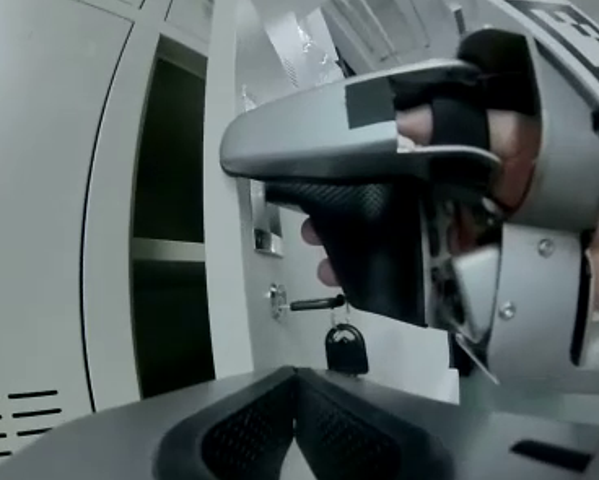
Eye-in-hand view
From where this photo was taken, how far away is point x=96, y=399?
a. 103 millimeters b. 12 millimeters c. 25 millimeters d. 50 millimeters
a

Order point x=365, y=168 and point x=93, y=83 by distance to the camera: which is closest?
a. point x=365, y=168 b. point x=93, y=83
a

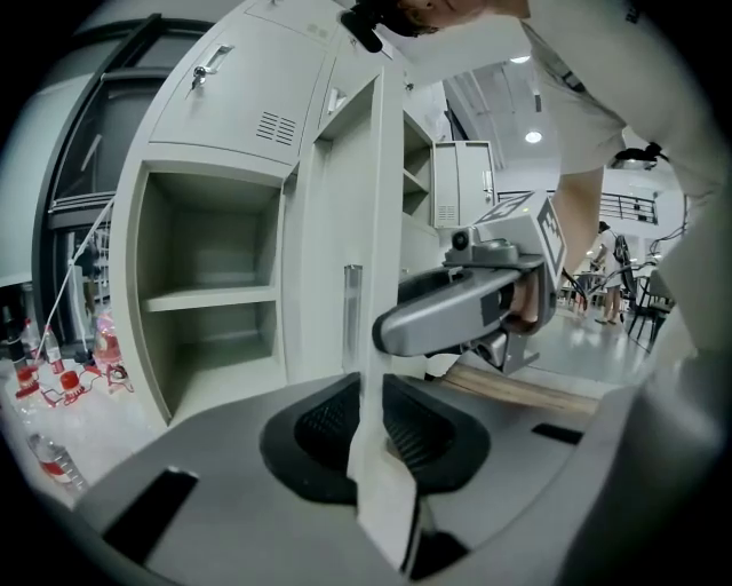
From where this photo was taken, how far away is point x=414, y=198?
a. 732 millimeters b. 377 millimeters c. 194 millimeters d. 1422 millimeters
a

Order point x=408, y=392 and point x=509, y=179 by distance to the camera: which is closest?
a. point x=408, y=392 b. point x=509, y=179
a

